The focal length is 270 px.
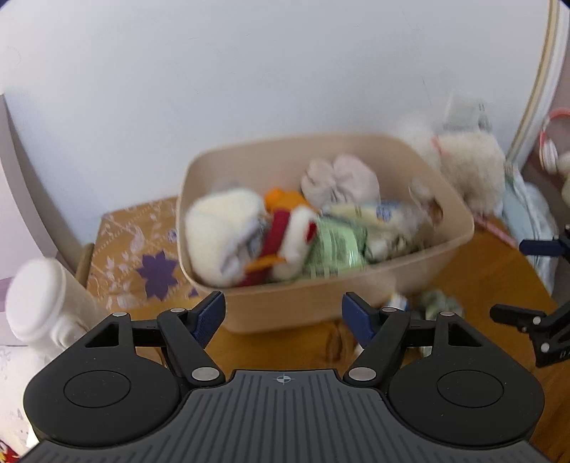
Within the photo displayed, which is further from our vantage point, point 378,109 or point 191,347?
point 378,109

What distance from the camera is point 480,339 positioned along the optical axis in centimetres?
6.7

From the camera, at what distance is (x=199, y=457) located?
0.035 meters

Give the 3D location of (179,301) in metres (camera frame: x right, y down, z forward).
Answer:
(-0.137, 0.079, 0.313)

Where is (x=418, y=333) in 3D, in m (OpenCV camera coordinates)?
(0.049, 0.036, 0.086)

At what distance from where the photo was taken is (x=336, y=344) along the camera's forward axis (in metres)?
0.269

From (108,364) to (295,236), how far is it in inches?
7.62

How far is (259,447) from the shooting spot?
39 mm

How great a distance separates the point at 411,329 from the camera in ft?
0.288

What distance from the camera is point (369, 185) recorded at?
29.3cm

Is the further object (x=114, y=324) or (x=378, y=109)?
(x=378, y=109)

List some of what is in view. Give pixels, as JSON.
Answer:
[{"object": "white bottle", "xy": [39, 303]}, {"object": "fluffy white plush", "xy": [467, 167]}, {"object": "beige plastic bin", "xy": [385, 281]}, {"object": "orange patterned box", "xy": [135, 256]}]

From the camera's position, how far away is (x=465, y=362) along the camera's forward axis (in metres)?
0.057

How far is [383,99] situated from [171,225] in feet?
1.299

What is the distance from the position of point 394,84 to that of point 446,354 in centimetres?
41.1

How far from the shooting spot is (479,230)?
0.358 metres

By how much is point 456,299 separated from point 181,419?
0.353 metres

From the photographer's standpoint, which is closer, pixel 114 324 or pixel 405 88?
pixel 114 324
